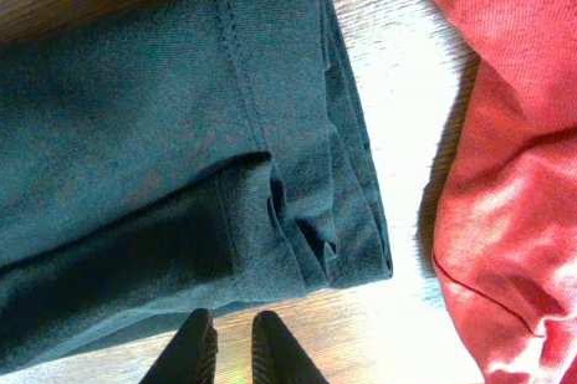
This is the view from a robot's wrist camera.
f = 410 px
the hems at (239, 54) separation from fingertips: 7.5 centimeters
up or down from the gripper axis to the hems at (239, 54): up
